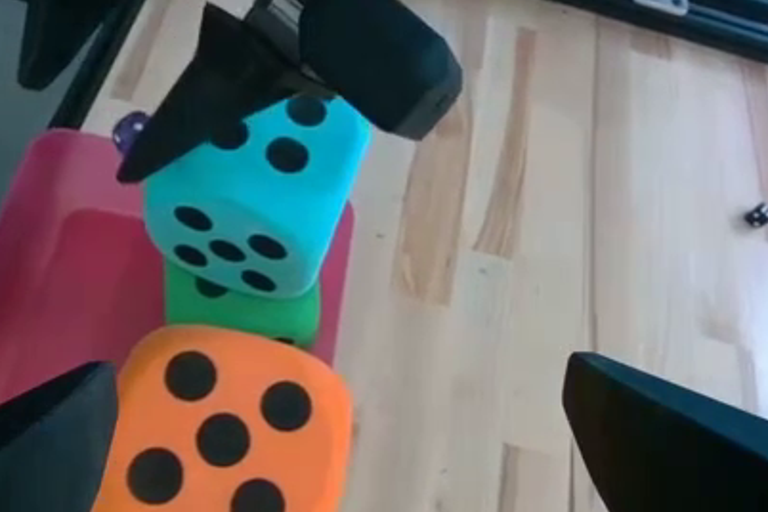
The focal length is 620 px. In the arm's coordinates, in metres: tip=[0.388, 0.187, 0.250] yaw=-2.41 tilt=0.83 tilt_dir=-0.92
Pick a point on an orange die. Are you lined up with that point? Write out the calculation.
Orange die: at (226, 451)
Spot straight below the gripper: (304, 486)
Offset right in the picture ≈ -0.025 m
Offset up in the picture ≈ 0.010 m
Picture right, in the arm's axes = (cos(yaw), sin(yaw)) = (cos(-2.41), sin(-2.41)) = (-0.744, -0.668)
Picture up, in the arm's axes = (-sin(yaw), cos(yaw)) = (0.668, -0.744)
Move = offset right × picture right + offset up × picture up = -0.025 × (-0.744, -0.668) + 0.010 × (0.668, -0.744) = (0.025, 0.009) m
New position = tip + move = (0.388, 0.187) + (0.025, 0.009) = (0.413, 0.196) m
Length of the move = √(0.025² + 0.009²) = 0.027 m
Lined up (within 0.02 m)? 0.027 ≥ 0.02, so no
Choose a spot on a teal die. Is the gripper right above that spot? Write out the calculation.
Teal die: at (253, 184)
Spot straight below the gripper: (304, 486)
Offset right in the picture ≈ -0.019 m
Offset up in the picture ≈ 0.110 m
Picture right, in the arm's axes = (cos(yaw), sin(yaw)) = (cos(-2.41), sin(-2.41)) = (-0.744, -0.668)
Picture up, in the arm's axes = (-sin(yaw), cos(yaw)) = (0.668, -0.744)
Move = offset right × picture right + offset up × picture up = -0.019 × (-0.744, -0.668) + 0.110 × (0.668, -0.744) = (0.088, -0.069) m
New position = tip + move = (0.388, 0.187) + (0.088, -0.069) = (0.476, 0.118) m
Length of the move = √(0.088² + (-0.069)²) = 0.112 m
Lined up (within 0.02 m)? 0.112 ≥ 0.02, so no
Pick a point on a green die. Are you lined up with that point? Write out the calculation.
Green die: at (245, 310)
Spot straight below the gripper: (304, 486)
Offset right in the picture ≈ -0.021 m
Offset up in the picture ≈ 0.095 m
Picture right, in the arm's axes = (cos(yaw), sin(yaw)) = (cos(-2.41), sin(-2.41)) = (-0.744, -0.668)
Picture up, in the arm's axes = (-sin(yaw), cos(yaw)) = (0.668, -0.744)
Move = offset right × picture right + offset up × picture up = -0.021 × (-0.744, -0.668) + 0.095 × (0.668, -0.744) = (0.079, -0.057) m
New position = tip + move = (0.388, 0.187) + (0.079, -0.057) = (0.467, 0.130) m
Length of the move = √(0.079² + (-0.057)²) = 0.097 m
Lined up (within 0.02 m)? 0.097 ≥ 0.02, so no
